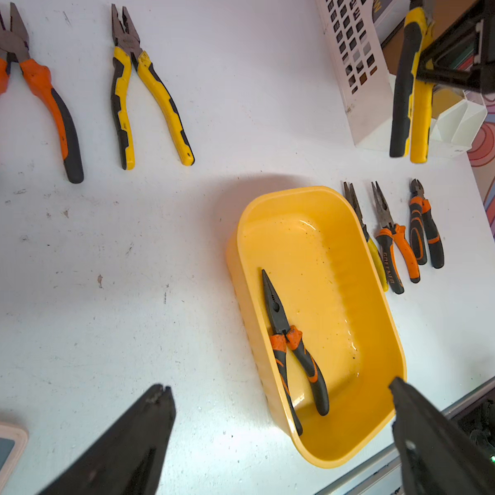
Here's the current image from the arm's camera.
If someone blew on the yellow-and-black-handled steel combination pliers at (x=130, y=55) from the side facing the middle of the photo, which way would it drift in the image, left or right?
[A] right
[B] left
[B] left
Turning the image 90 degrees clockwise, in which half would the yellow-and-black-handled steel combination pliers at (x=130, y=55) land, bottom or top?
[A] bottom
[B] top
[B] top
